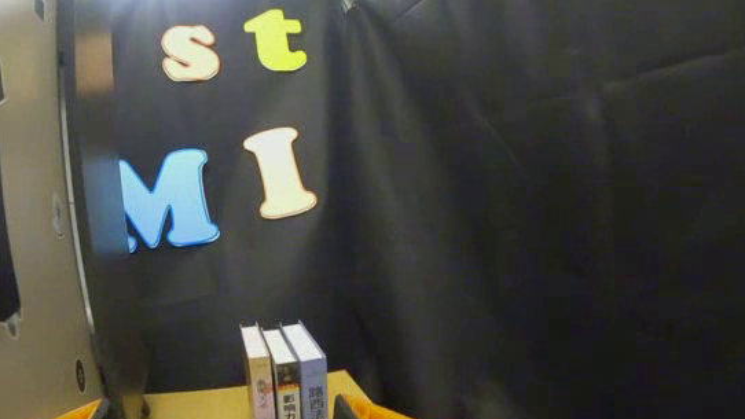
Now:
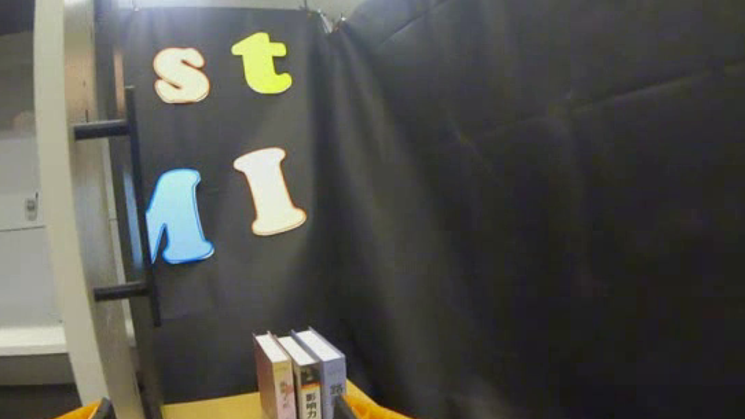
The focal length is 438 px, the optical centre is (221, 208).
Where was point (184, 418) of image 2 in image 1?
[166, 412]
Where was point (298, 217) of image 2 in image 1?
[309, 200]
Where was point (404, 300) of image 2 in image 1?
[416, 291]
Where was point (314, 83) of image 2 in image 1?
[330, 60]
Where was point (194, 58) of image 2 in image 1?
[204, 35]
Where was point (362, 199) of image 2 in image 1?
[375, 183]
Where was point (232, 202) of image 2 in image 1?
[241, 184]
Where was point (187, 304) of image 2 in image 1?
[187, 290]
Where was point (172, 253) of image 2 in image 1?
[176, 236]
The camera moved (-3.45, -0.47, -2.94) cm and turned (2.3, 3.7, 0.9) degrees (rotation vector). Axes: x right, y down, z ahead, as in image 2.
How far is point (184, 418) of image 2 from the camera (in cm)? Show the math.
Match in image 1: (166, 412)
Lens distortion: too large to triangulate
Estimated depth ~ 45.7 cm
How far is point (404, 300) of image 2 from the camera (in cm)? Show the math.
Match in image 1: (416, 291)
Lens distortion: too large to triangulate
Estimated depth ~ 56.7 cm
